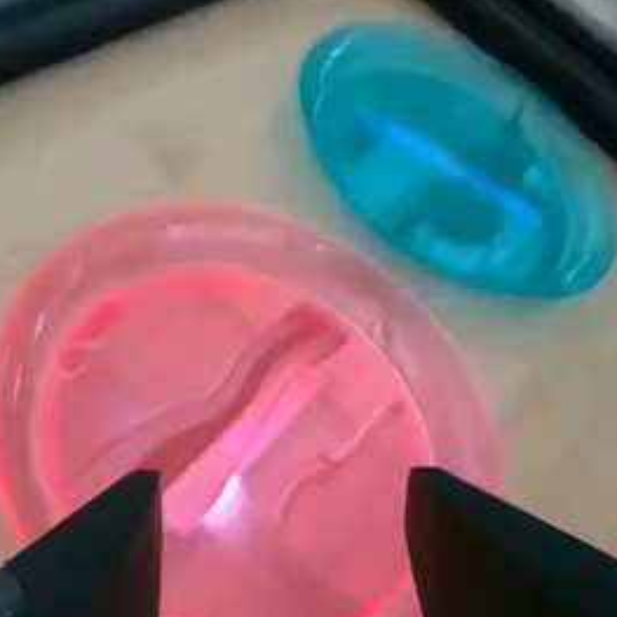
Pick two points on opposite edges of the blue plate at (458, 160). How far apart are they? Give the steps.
Real span ≈ 15.8 cm
Opposite edges: (326, 35), (583, 292)
Span in the image = √((583 - 326)² + (292 - 35)²) = 363 px
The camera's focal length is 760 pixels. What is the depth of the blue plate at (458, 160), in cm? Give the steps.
Distance from the camera = focal length · real span / span in the image = 760 · 15.8 / 363 = 33.1 cm
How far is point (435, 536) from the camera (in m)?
0.093
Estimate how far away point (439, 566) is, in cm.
9.2
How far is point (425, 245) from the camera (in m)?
0.295
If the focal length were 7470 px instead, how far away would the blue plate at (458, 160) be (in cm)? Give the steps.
Distance from the camera = focal length · real span / span in the image = 7470 · 15.8 / 363 = 325.1 cm
